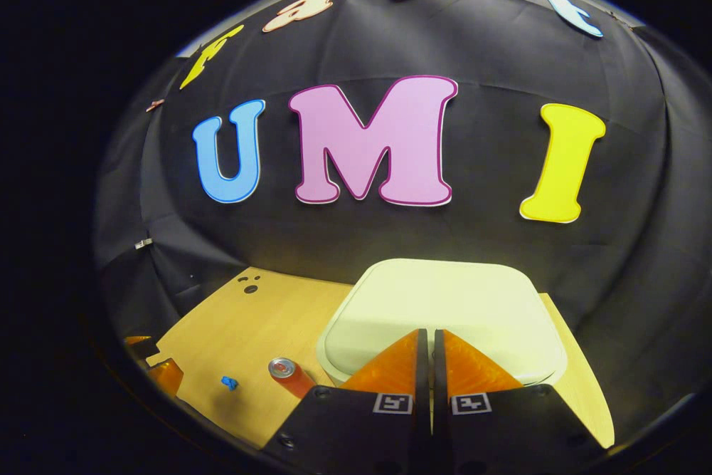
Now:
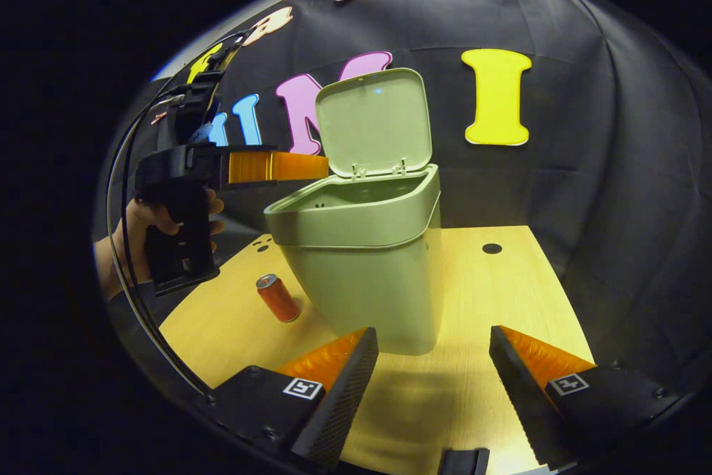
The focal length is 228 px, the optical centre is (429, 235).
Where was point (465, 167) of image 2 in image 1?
[508, 240]
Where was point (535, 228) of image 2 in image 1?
[556, 295]
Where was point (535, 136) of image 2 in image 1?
[584, 213]
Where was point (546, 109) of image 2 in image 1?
[601, 183]
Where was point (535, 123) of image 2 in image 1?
[587, 199]
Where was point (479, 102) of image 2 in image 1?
[544, 171]
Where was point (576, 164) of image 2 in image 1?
[610, 239]
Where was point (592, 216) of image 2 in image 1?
[611, 285]
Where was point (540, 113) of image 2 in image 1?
[595, 187]
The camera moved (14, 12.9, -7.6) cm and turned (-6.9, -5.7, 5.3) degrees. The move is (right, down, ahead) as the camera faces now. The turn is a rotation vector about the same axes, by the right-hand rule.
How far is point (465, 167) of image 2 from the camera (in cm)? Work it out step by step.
In image 1: (508, 240)
Lens distortion: too large to triangulate
Depth by eye ≈ 56.2 cm
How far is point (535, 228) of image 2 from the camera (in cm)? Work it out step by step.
In image 1: (556, 295)
Lens distortion: too large to triangulate
Depth by eye ≈ 67.3 cm
